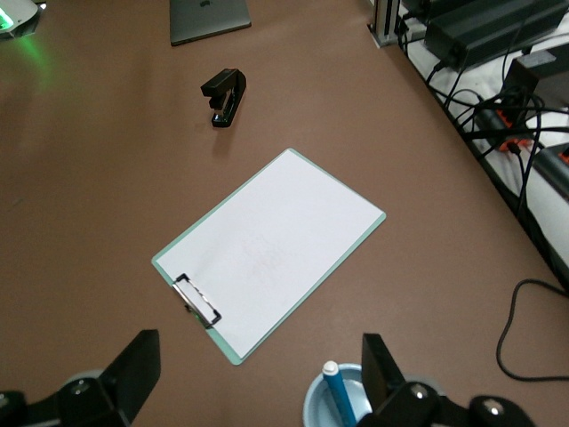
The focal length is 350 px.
how far sideways is the blue marker at <338, 397> from the tool tip
right: 62 mm

How far is the blue marker at <338, 397> beyond where the jaws currently end, along the gripper axis?
149 mm

